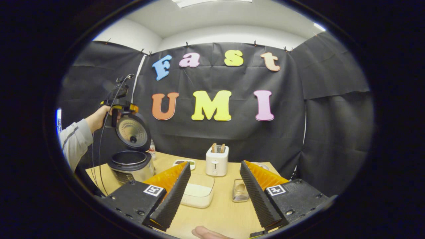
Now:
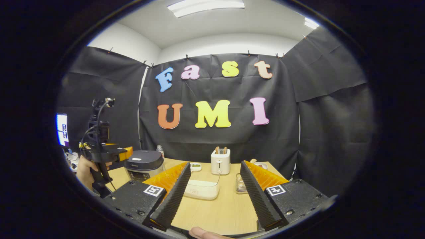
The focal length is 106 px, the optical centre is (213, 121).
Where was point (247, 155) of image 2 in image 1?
[247, 154]
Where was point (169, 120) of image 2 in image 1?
[164, 111]
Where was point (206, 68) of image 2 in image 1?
[207, 55]
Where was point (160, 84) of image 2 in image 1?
[157, 72]
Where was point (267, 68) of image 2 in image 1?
[275, 60]
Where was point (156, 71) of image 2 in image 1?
[154, 59]
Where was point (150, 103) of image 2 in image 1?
[145, 91]
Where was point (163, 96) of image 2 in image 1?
[158, 85]
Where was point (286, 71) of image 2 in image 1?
[294, 66]
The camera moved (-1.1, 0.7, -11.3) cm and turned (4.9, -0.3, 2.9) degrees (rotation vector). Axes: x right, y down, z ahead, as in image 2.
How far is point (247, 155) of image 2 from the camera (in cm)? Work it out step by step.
In image 1: (247, 154)
Lens distortion: too large to triangulate
Estimated depth ≈ 96.6 cm
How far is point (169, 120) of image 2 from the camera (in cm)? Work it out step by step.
In image 1: (164, 111)
Lens distortion: too large to triangulate
Estimated depth ≈ 109.0 cm
